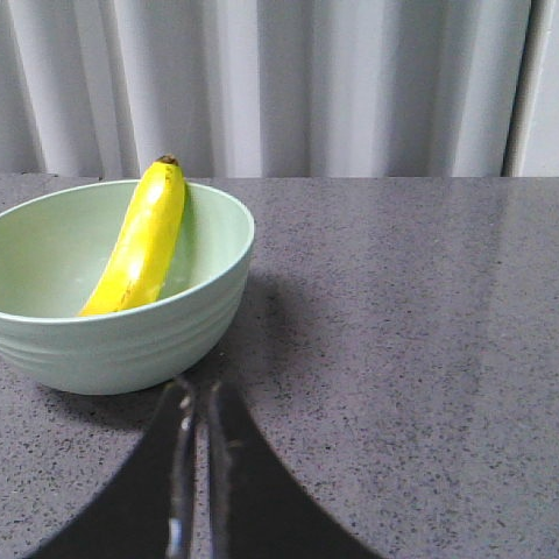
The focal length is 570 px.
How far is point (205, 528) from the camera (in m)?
0.106
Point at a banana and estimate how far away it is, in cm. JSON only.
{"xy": [133, 278], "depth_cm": 40.0}
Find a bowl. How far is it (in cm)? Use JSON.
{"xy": [26, 270], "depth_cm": 43.2}
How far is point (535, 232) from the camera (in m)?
0.517
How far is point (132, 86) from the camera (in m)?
0.693
